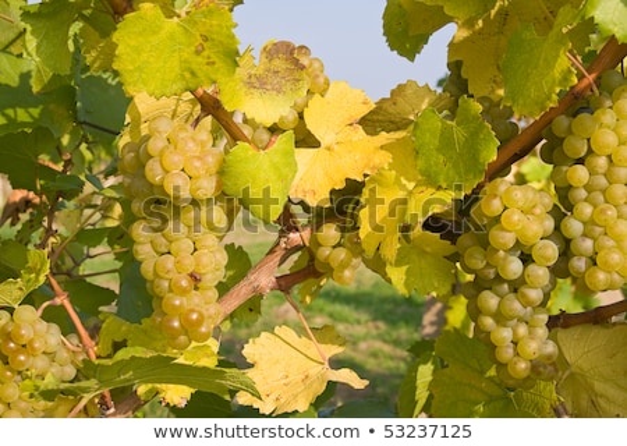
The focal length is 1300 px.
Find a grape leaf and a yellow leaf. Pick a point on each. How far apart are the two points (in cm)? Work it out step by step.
Grape leaf: pixel (148, 372), depth ~ 86.6 cm
Yellow leaf: pixel (293, 370), depth ~ 97.4 cm
Difference in the image plane ~ 9.6 cm
Depth difference = 97.4 - 86.6 = 10.8 cm
Distance = sqrt(difference in the image plane**2 + depth difference**2) = sqrt(9.6**2 + 10.8**2) = 14.4 cm
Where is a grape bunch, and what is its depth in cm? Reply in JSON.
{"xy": [179, 226], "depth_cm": 88.6}
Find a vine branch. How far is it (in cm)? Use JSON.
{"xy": [80, 329], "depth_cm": 94.7}
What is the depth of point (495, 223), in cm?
88.4
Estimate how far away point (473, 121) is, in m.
0.867
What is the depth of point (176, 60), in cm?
84.7
